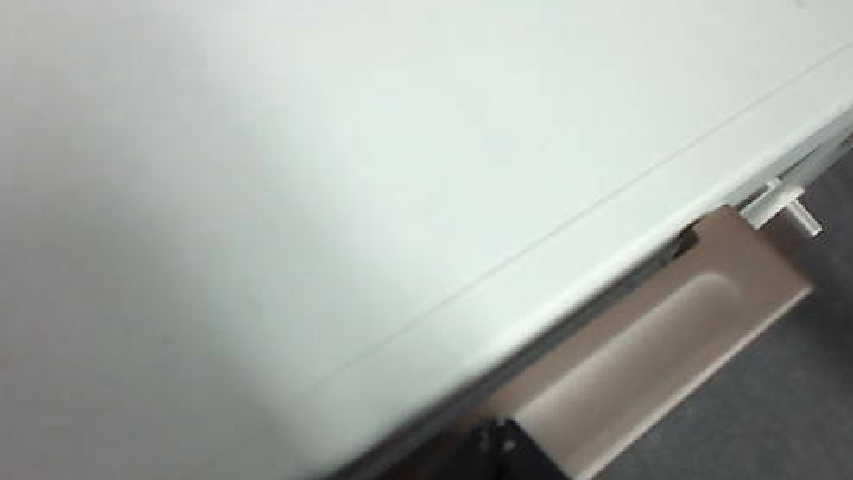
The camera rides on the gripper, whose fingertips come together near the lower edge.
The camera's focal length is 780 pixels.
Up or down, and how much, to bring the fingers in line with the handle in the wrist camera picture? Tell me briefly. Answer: 0.007 m up in the tool frame.
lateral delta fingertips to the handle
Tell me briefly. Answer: Roughly 0.035 m to the right.
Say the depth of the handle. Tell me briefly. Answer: Maybe 0.155 m.
